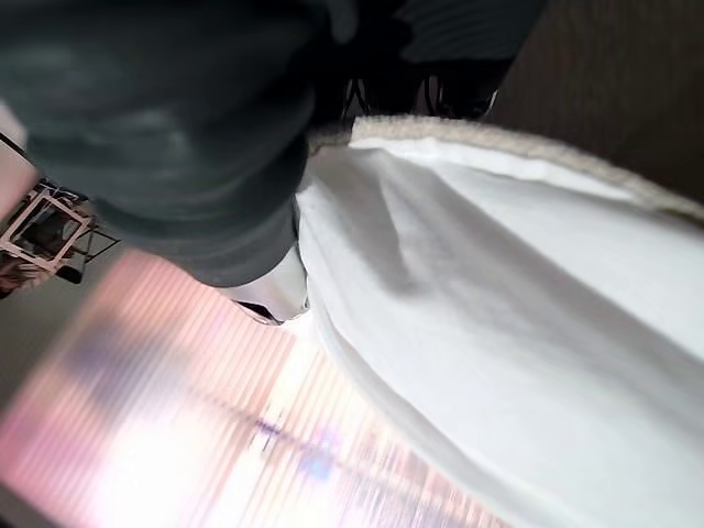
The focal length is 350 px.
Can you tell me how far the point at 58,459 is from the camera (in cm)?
137.8

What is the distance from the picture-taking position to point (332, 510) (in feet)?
4.011

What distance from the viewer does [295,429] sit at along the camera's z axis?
1343 millimetres

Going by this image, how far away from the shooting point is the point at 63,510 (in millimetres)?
1289

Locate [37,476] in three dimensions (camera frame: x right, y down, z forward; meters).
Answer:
(-1.166, 0.770, 1.349)

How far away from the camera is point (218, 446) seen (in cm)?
135.0

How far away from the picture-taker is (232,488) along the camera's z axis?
128.2cm

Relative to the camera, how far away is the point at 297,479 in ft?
4.180

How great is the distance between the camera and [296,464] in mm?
1292

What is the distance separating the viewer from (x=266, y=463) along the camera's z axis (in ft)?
4.279
